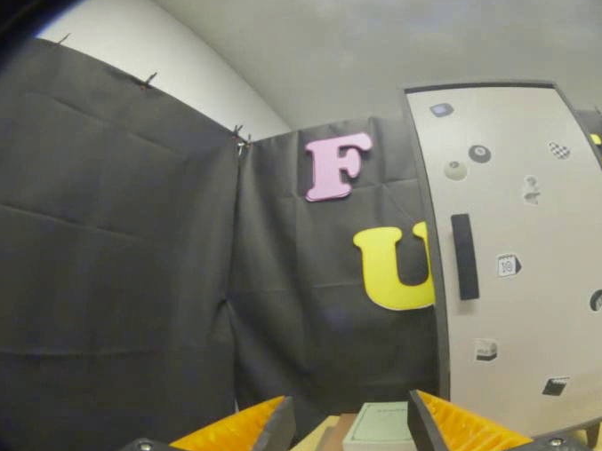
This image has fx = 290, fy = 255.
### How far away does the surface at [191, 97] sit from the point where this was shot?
167.3 centimeters

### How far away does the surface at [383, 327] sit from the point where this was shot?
86.1 centimeters

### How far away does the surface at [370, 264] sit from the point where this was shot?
95.4 centimeters

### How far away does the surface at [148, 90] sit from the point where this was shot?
93.3 centimeters

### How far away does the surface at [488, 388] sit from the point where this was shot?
32.6 centimeters

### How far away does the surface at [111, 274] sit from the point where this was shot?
70.5 centimeters

